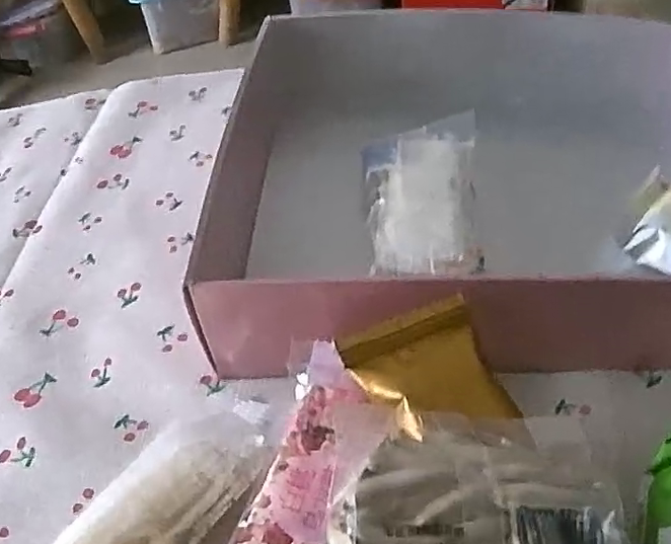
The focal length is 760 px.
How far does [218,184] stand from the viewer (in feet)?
0.89

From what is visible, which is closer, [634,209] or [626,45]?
[634,209]

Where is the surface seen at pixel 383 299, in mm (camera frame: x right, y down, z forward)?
(15, 8, 229)

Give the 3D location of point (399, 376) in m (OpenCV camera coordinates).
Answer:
(0.018, 0.029, 0.206)

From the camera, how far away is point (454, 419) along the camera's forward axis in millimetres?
164

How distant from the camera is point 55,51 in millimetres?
1235

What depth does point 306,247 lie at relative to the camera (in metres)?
0.31

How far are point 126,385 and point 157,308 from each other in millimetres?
38

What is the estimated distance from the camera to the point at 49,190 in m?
0.37

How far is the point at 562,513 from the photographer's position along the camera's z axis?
14.5 centimetres

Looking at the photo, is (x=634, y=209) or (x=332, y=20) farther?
(x=332, y=20)

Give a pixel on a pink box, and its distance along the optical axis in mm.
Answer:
(555, 323), 233 mm

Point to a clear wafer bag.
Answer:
(140, 536)

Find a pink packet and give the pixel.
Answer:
[302, 485]

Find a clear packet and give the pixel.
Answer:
(421, 207)

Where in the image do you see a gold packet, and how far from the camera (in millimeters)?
[434,369], 208 millimeters

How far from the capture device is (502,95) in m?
0.38

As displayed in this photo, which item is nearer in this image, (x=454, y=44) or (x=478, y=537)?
(x=478, y=537)

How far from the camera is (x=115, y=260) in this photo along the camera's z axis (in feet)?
1.05

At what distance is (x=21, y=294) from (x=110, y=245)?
4.5 centimetres

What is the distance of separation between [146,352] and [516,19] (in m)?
0.24

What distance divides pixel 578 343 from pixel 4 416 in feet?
0.69
